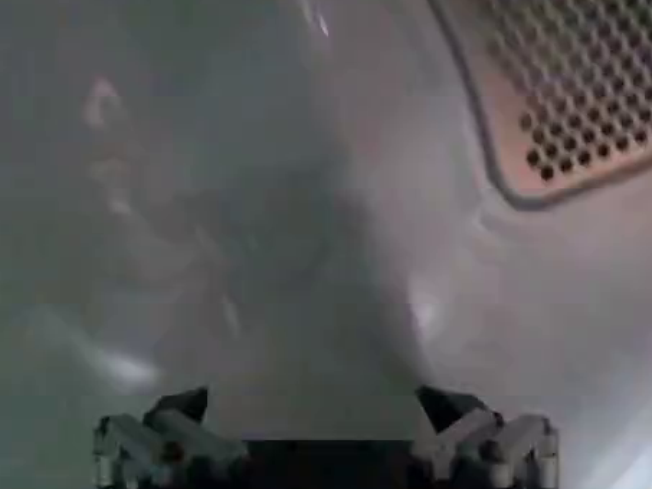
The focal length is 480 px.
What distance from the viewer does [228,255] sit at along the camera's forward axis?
19.8 cm

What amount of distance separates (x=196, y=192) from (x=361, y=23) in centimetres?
9.5

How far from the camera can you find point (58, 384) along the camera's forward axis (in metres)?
0.19

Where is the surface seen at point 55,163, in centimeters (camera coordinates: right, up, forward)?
(-10.5, 3.2, 17.6)

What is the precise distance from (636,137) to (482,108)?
0.08 m

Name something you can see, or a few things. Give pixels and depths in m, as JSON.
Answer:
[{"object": "perforated panel", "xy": [605, 66], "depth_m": 0.221}]

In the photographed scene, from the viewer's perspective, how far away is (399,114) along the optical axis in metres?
0.20

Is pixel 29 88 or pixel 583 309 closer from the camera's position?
pixel 29 88

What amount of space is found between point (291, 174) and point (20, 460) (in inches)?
6.53

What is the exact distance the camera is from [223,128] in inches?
7.41

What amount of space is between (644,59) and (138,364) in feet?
0.85

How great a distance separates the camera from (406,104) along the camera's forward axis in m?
0.20

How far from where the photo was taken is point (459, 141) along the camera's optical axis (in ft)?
0.69

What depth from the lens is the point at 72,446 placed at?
0.630 feet

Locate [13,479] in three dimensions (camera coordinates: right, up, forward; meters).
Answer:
(-0.132, -0.100, 0.188)

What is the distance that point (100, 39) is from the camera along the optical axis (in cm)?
17.3
